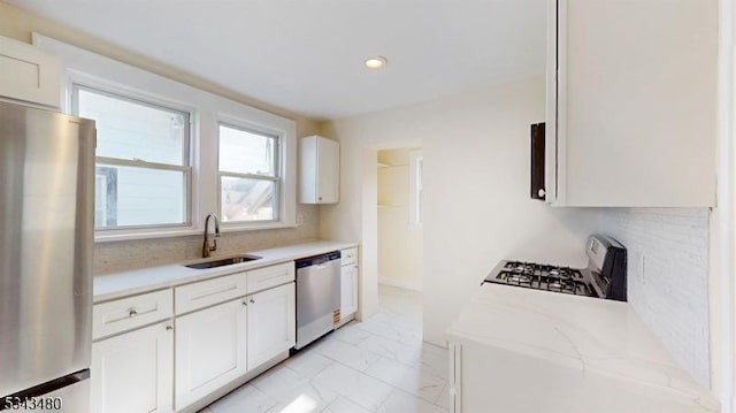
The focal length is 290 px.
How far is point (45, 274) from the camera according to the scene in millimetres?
1158

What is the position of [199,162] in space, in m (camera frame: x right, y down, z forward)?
(-1.40, -0.36, 2.38)

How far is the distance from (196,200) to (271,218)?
0.89 m

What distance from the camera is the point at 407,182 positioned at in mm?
4504

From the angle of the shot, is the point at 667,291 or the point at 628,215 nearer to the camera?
the point at 667,291

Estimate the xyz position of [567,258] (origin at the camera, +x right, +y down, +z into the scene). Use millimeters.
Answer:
(1533, 398, 2207)

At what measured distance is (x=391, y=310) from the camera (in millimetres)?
3703

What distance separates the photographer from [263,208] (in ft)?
10.2

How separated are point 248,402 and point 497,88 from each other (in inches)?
122

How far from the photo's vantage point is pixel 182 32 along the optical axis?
5.70 ft

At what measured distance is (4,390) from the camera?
43.1 inches

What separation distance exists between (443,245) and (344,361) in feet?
4.45

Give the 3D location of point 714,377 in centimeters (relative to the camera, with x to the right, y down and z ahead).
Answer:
(84, 41, 69)

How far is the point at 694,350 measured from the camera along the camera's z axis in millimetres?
776

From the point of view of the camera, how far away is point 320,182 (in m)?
3.23

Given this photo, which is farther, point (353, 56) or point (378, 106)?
point (378, 106)

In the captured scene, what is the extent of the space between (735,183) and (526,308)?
39.9 inches

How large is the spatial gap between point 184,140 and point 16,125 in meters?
1.31

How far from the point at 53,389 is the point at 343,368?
171 cm

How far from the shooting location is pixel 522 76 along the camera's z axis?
7.52 ft

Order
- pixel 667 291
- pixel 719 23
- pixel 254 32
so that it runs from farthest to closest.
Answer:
pixel 254 32 → pixel 667 291 → pixel 719 23

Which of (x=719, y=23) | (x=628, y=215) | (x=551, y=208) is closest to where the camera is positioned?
(x=719, y=23)
